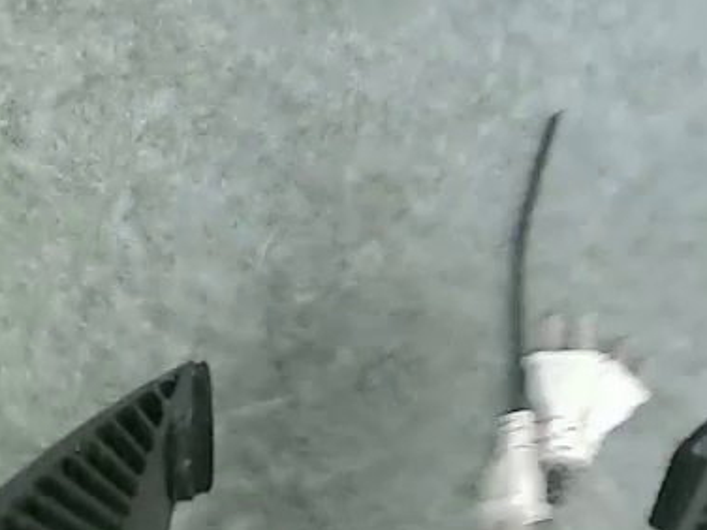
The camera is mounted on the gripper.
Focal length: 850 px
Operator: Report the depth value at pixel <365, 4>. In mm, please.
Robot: approx. 336 mm
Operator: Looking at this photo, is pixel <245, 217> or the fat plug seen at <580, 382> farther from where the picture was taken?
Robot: the fat plug seen at <580, 382>
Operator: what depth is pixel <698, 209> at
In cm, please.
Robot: approx. 40.5 cm
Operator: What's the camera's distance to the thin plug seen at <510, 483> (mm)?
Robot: approx. 309 mm
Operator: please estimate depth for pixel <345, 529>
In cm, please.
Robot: approx. 27.1 cm
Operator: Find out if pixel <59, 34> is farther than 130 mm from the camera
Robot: yes
